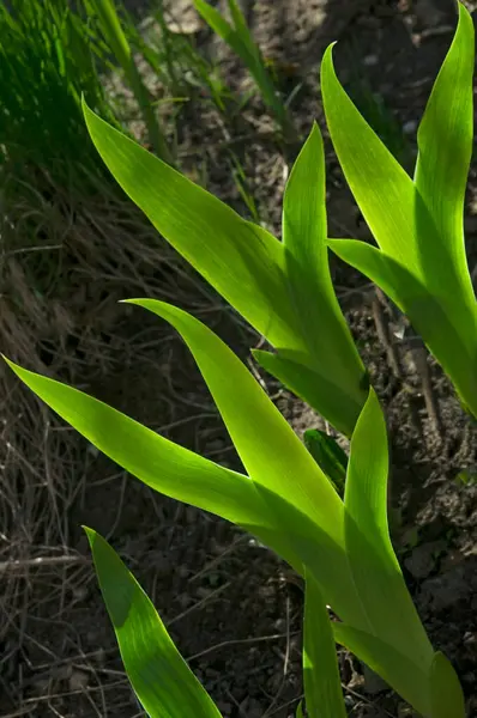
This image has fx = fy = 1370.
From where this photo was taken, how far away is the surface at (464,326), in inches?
23.4 inches
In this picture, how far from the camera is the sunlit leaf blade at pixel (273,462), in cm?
54.2 centimeters
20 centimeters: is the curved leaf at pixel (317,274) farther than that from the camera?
Yes
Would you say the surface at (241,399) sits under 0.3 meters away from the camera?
No
